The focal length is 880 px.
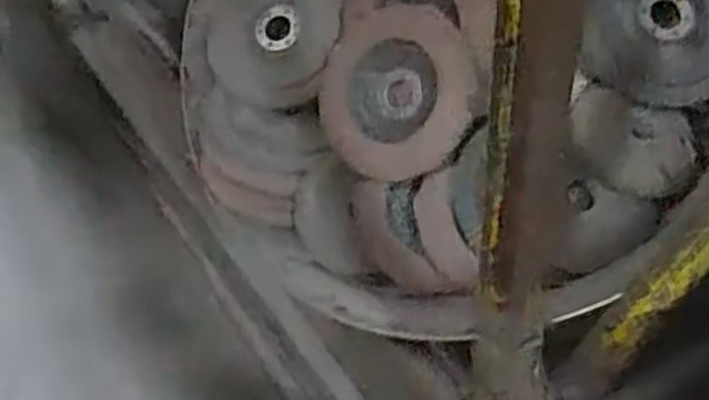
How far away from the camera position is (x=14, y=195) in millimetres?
852

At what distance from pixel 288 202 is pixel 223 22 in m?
0.142

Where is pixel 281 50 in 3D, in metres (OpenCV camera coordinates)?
(-0.045, -0.092, 0.537)

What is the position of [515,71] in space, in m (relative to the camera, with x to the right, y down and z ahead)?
(0.037, -0.030, 0.204)

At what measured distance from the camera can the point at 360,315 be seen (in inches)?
18.69

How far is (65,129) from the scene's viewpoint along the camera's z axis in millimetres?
931

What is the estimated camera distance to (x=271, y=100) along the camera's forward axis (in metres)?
0.533

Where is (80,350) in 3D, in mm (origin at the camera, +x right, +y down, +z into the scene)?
(-238, 130, 763)

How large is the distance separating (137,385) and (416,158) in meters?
0.386

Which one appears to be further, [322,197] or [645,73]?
[322,197]

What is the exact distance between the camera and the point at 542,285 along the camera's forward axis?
0.433 m

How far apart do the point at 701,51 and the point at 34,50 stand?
746 mm

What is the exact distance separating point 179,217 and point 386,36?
0.394 m

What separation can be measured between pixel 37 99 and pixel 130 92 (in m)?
0.124

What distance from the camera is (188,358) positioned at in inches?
29.62

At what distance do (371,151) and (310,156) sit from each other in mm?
46

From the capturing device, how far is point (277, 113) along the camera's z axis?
0.530 m

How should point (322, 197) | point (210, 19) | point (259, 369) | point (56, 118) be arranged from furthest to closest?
point (56, 118)
point (259, 369)
point (210, 19)
point (322, 197)

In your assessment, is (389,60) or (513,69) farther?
(389,60)

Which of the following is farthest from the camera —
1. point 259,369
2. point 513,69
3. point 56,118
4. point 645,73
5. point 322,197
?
point 56,118

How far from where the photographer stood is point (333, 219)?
51.0 centimetres

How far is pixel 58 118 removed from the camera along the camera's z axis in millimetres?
937

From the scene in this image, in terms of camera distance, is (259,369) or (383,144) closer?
(383,144)
